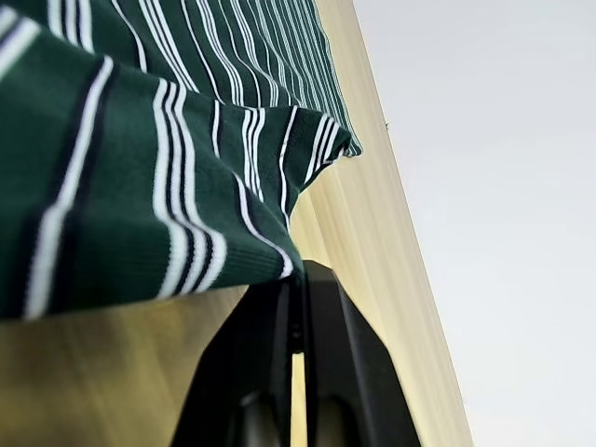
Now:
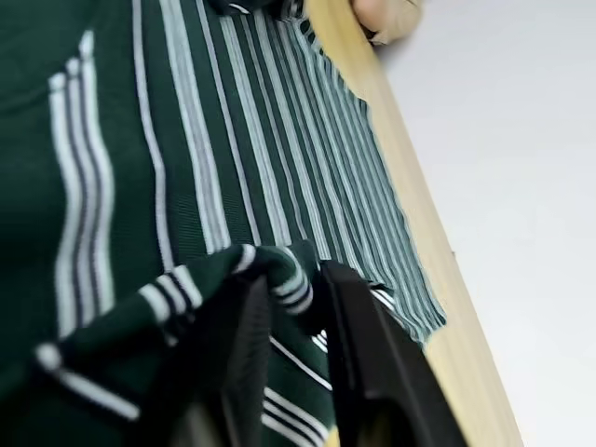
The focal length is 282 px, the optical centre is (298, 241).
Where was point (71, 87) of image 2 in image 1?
out of view
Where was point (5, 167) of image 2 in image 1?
out of view
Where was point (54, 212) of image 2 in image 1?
moved
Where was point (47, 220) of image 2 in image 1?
moved
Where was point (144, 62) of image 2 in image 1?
out of view
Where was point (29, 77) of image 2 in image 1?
out of view
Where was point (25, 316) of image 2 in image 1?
on the gripper
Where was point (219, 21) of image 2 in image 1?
out of view
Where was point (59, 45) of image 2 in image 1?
out of view
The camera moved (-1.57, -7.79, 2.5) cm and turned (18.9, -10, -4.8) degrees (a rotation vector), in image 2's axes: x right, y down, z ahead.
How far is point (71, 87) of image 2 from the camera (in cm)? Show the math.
Match in image 1: out of view, so can't triangulate
Estimated depth ≈ 9.1 cm
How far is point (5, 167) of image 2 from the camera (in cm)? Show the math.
Match in image 1: out of view, so can't triangulate
Estimated depth ≈ 7.1 cm
